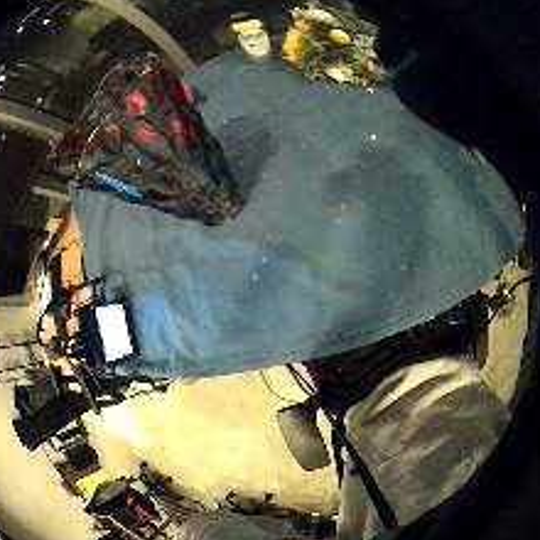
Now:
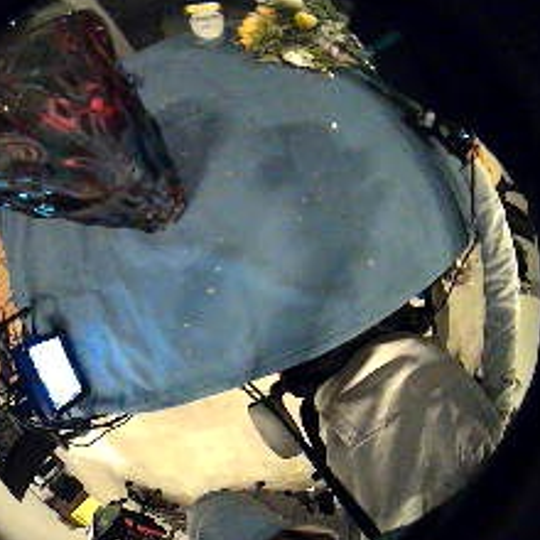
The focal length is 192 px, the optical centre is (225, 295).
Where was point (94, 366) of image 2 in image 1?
[147, 333]
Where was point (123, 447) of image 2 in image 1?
[149, 430]
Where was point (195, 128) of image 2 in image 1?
[251, 142]
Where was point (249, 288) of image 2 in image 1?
[289, 280]
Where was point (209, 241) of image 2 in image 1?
[260, 238]
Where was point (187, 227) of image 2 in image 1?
[243, 224]
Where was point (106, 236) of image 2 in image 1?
[173, 226]
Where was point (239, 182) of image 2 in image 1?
[289, 190]
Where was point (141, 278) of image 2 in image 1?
[200, 263]
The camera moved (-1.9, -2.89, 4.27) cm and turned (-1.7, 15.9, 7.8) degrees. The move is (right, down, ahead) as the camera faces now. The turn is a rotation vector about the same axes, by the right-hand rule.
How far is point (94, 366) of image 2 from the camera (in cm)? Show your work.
Same point in image 1: (147, 333)
Lens distortion: too large to triangulate
Estimated depth ≈ 29.9 cm
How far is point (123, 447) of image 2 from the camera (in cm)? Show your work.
Same point in image 1: (149, 430)
Lens distortion: too large to triangulate
Estimated depth ≈ 147.4 cm
